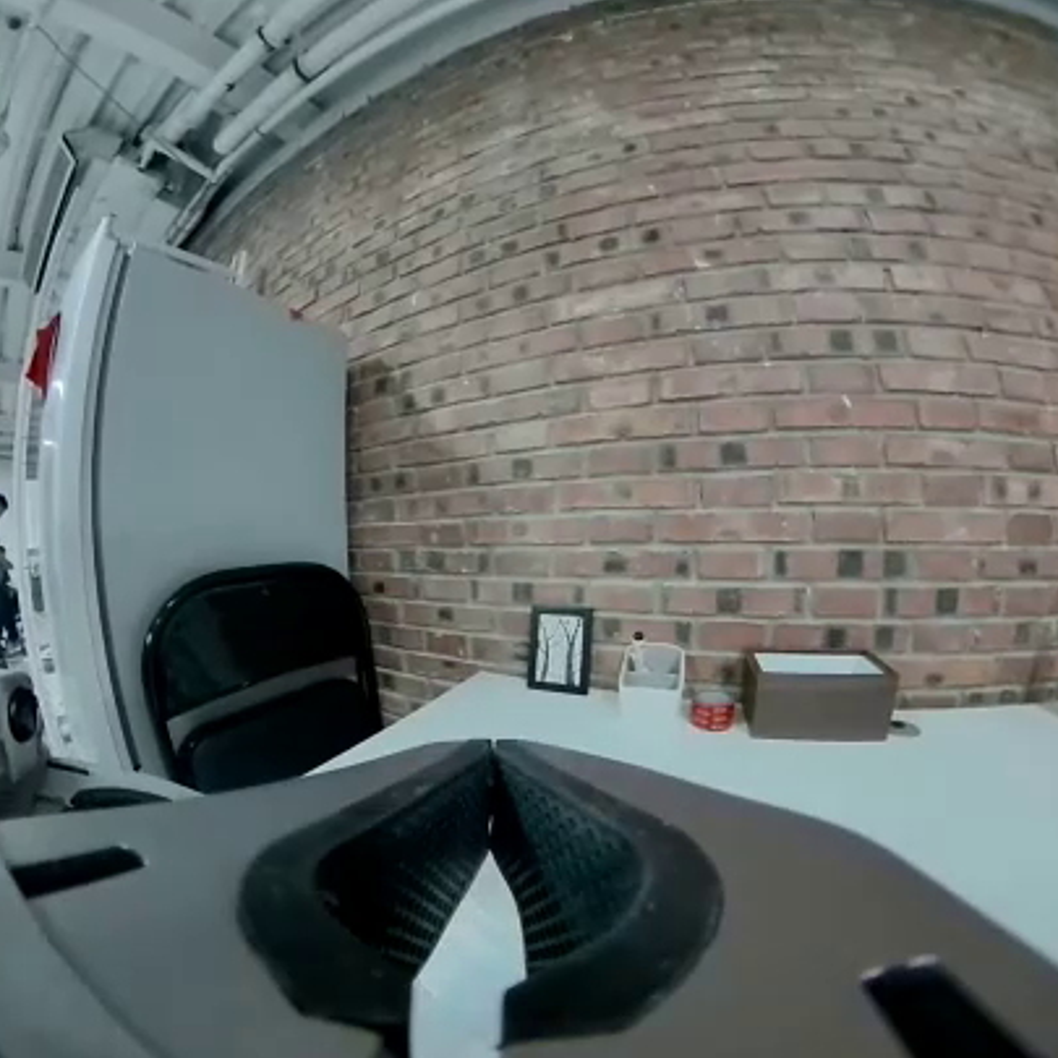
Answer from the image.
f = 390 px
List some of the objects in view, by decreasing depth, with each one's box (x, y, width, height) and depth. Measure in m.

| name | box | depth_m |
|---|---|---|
| black picture frame | [525, 606, 68, 89] | 0.660 |
| white small box | [619, 640, 65, 84] | 0.592 |
| black folding chair | [144, 564, 237, 228] | 0.561 |
| brown tissue box | [742, 650, 157, 92] | 0.407 |

